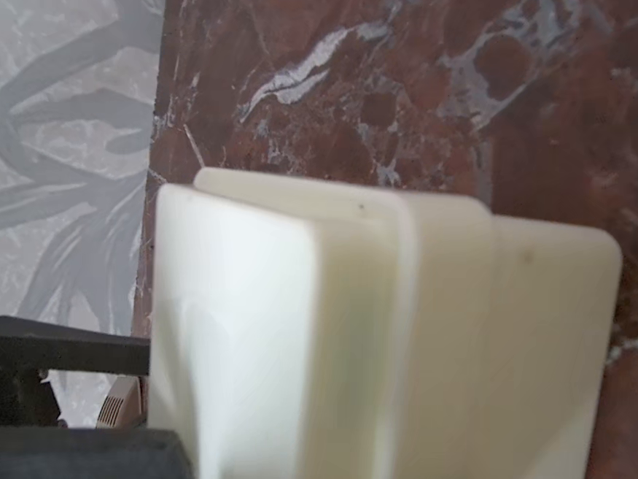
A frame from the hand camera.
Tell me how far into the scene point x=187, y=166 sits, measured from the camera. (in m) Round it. 0.36 meters
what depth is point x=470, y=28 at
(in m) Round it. 0.16 meters
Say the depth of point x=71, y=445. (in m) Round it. 0.10 meters
